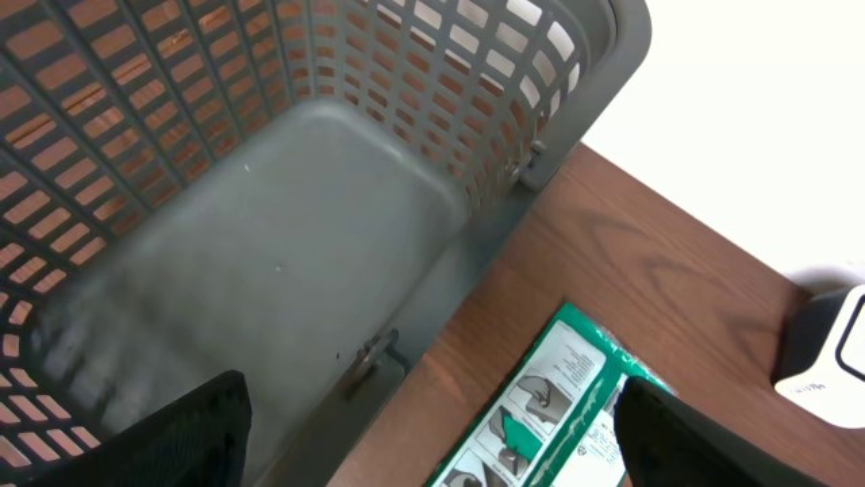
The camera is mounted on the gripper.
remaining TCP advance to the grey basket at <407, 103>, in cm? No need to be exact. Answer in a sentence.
Measured along the approach axis, the fingertips are short of the grey basket at <407, 103> by 38 cm.

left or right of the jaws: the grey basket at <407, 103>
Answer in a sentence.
Measured against the claw, the grey basket at <407, 103> lies left.

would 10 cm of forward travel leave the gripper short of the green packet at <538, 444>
Yes

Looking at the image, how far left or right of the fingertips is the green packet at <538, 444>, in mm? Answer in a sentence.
The left-right offset of the green packet at <538, 444> with respect to the end effector is 92 mm to the right.

